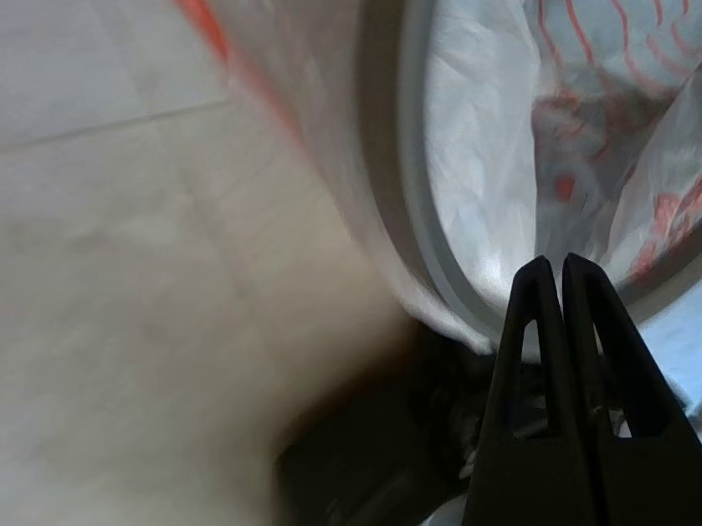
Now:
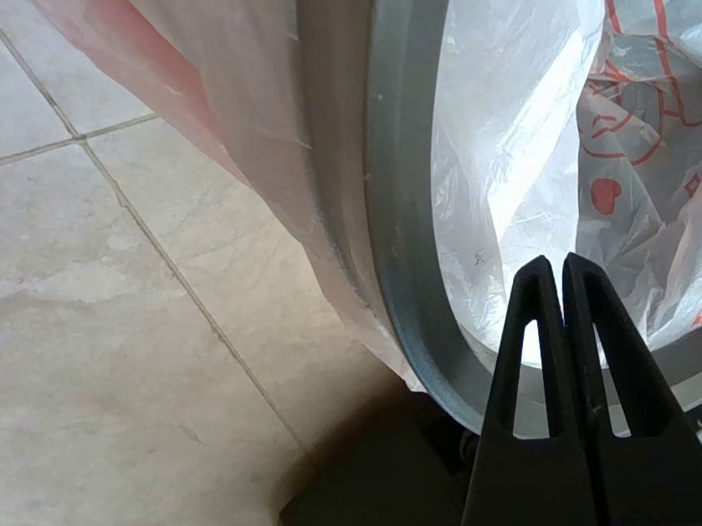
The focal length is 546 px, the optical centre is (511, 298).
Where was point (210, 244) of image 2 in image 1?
[245, 212]
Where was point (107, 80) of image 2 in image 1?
[185, 76]
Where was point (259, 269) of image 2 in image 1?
[282, 239]
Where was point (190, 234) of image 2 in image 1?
[230, 202]
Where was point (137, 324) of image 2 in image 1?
[180, 272]
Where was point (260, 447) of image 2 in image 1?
[266, 400]
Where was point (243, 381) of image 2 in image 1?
[258, 336]
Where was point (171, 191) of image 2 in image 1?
[221, 165]
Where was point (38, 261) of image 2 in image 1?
[115, 209]
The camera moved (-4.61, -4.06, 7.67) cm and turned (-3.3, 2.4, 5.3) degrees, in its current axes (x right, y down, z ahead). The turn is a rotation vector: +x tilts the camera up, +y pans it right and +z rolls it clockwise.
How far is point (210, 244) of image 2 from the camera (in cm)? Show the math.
Match in image 1: (245, 212)
Lens distortion: small
Corrected for the turn = (245, 212) rotated by (3.3, -2.4, -5.3) degrees = (205, 204)
Parallax in y = 204 − 244 = -40 px
Pixels from centre = 204 − 298 = -94 px
Depth = (focal length × move down − pixels from centre × move ahead) / parallax = (546 × (-4.06) − (-94) × 7.67) / (-40) = (-2216.76 − (-720.98)) / (-40) = -1495.78 / (-40) = 37.4 cm
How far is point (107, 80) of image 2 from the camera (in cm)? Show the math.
Match in image 1: (185, 76)
Lens distortion: small
Corrected for the turn = (185, 76) rotated by (3.3, -2.4, -5.3) degrees = (123, 66)
Parallax in x = 123 − 107 = 16 px
Pixels from centre = 123 − 511 = -388 px
Depth = (focal length × move right − pixels from centre × move ahead) / parallax = (546 × (-4.61) − (-388) × 7.67) / 16 = (-2517.06 − (-2975.96)) / 16 = 458.9 / 16 = 28.7 cm
